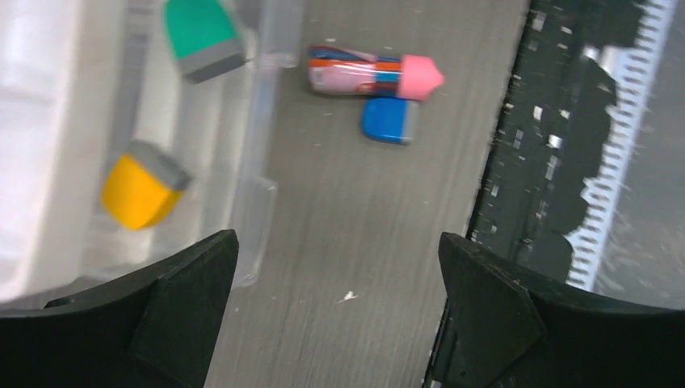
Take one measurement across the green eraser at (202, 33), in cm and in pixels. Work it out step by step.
Real size ≈ 4.2 cm
Endpoints: (172, 45), (233, 23)
Apparent size = √((233 - 172)² + (45 - 23)²) = 65 px
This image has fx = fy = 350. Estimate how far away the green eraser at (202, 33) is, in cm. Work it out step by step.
Depth = focal length · real size / apparent size = 350 · 4.2 / 65 = 22.6 cm
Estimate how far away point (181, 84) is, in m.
0.252
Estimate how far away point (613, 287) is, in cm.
34.8
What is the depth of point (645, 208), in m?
0.346
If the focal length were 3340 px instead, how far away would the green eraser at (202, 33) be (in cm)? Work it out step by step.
Depth = focal length · real size / apparent size = 3340 · 4.2 / 65 = 215.8 cm
